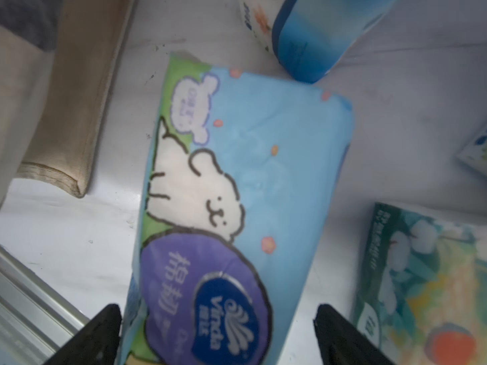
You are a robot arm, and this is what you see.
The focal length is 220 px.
**Question:** up or down, gripper frame, gripper line to the light-blue plastic-wrapped cartoon-sheep tissue pack at pixel column 250, row 156, how far
**Answer:** 2.7 in up

**Question:** Depth of the light-blue plastic-wrapped cartoon-sheep tissue pack at pixel column 250, row 156 from the viewer?
**Answer:** approximately 2.4 in

**Question:** How far left or right should I steer the arm to line up with the light-blue plastic-wrapped cartoon-sheep tissue pack at pixel column 250, row 156?
**Answer:** 0.3 in to the right

